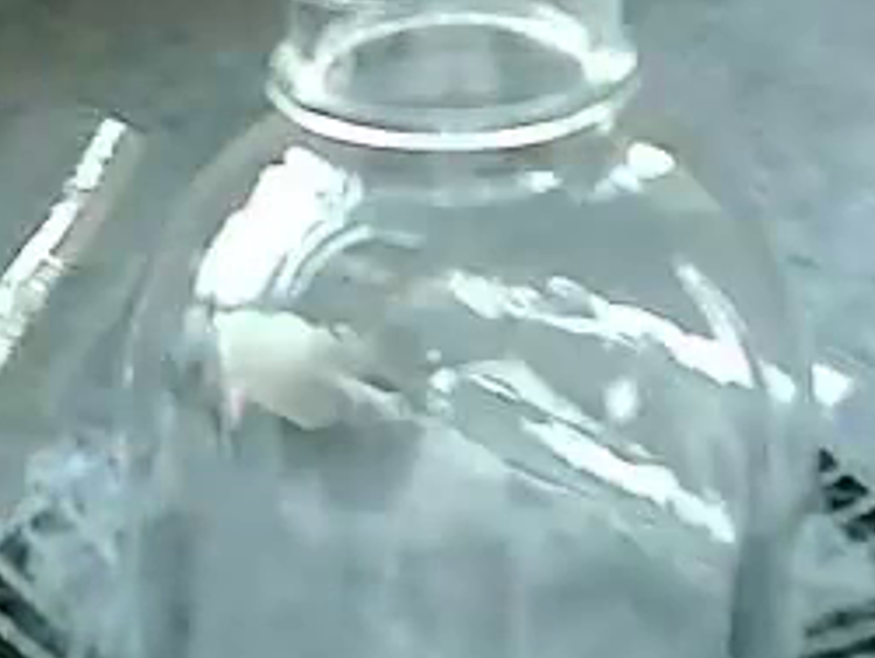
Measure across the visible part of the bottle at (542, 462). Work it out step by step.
Actual span ≈ 4.6 cm
Opposite edges: (131, 421), (804, 489)
Span in the image = √((804 − 131)² + (489 − 421)²) = 676 px
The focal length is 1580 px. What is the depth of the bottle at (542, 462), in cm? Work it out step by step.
Depth = focal length × actual span ÷ span in the image = 1580 × 4.6 ÷ 676 = 10.8 cm
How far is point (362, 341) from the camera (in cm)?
10.2
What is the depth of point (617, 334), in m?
0.103
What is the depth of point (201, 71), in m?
0.400
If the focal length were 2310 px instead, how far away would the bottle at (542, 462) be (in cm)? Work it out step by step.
Depth = focal length × actual span ÷ span in the image = 2310 × 4.6 ÷ 676 = 15.7 cm
